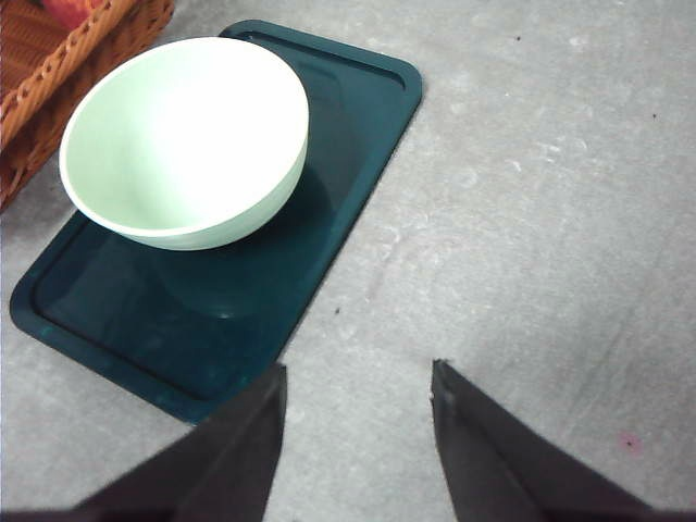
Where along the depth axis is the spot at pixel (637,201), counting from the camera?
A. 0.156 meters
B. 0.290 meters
B

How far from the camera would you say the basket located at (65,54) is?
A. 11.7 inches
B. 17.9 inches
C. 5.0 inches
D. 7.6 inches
A

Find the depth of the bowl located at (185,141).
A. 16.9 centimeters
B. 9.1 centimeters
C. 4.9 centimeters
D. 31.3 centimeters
D

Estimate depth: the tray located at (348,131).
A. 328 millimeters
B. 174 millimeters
A

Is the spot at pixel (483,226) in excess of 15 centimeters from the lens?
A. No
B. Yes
B

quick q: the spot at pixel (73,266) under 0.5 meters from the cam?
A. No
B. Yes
B

